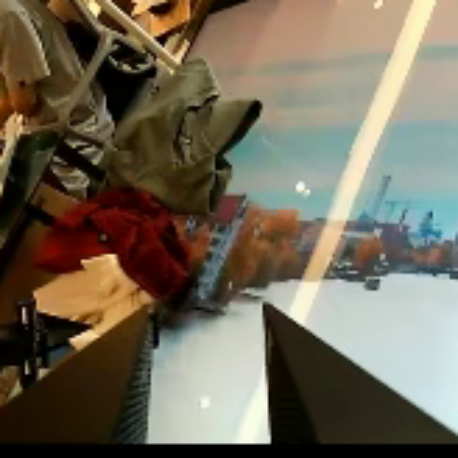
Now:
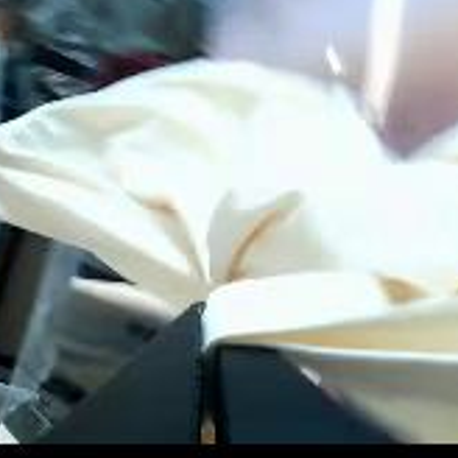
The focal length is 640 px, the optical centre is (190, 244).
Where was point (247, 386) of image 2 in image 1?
on the gripper
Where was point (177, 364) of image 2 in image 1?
on the gripper
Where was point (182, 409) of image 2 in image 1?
on the gripper
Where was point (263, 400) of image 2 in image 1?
on the gripper
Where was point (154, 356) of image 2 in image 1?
on the gripper
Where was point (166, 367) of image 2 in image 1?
on the gripper
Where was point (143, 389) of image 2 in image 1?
on the gripper
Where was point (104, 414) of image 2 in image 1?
on the gripper
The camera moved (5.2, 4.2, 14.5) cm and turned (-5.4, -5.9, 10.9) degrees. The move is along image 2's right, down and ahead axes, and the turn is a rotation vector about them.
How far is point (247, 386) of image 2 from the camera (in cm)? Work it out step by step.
In image 1: it moves with the camera, so can't triangulate
Estimated depth ≈ 11.7 cm
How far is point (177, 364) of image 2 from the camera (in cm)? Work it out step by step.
In image 1: it moves with the camera, so can't triangulate
Estimated depth ≈ 12.6 cm
